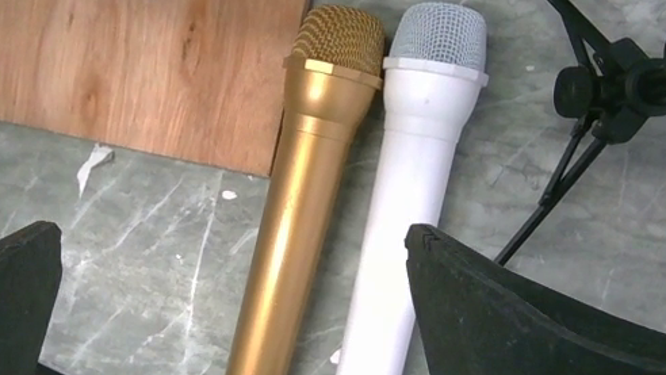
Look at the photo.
> If a plate must go to the right of both the white microphone at pixel column 435, row 61 and the gold microphone at pixel column 332, row 64 in the image, which one must it go beside, the gold microphone at pixel column 332, row 64 or the white microphone at pixel column 435, row 61?
the white microphone
> To push the white microphone at pixel column 435, row 61 toward the gold microphone at pixel column 332, row 64, should I put my hand on the left or right side of the white microphone at pixel column 435, row 61, as seen from the camera?
right
> The small black tripod stand at pixel column 623, row 87 should sit in the middle of the final image. Trimming is not allowed, only adding canvas: which side, right or left?
right
